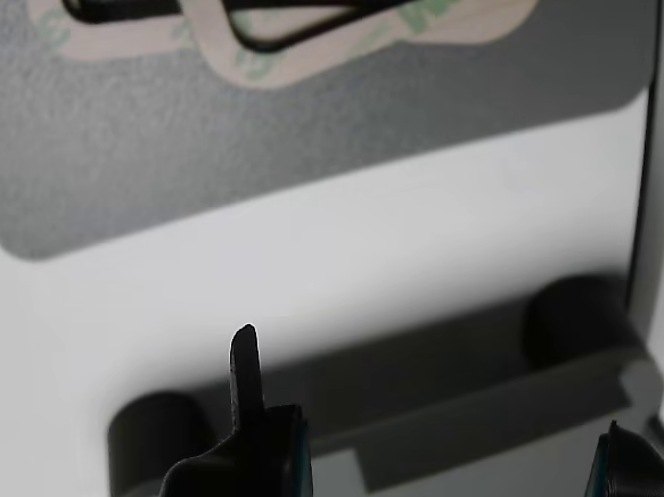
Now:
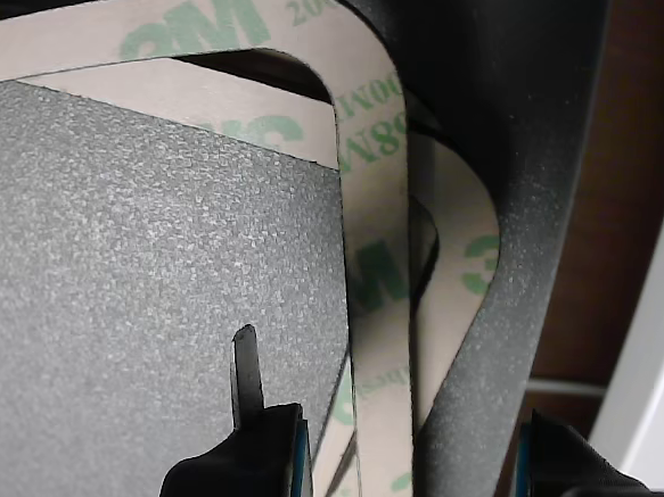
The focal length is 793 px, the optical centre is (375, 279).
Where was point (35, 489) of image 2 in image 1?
out of view
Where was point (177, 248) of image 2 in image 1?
out of view
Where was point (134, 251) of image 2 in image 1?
out of view
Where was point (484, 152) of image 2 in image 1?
out of view
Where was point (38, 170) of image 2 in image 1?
out of view
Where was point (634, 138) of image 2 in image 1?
out of view
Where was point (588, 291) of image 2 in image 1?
out of view
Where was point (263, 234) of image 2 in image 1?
out of view
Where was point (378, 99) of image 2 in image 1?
out of view
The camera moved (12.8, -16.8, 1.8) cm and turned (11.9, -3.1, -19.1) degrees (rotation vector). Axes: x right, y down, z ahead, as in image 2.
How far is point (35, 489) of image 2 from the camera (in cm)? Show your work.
Match in image 1: out of view, so can't triangulate
Depth by eye ≈ 18.0 cm
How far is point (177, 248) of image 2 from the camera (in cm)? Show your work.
Match in image 1: out of view, so can't triangulate
Depth by eye ≈ 14.7 cm
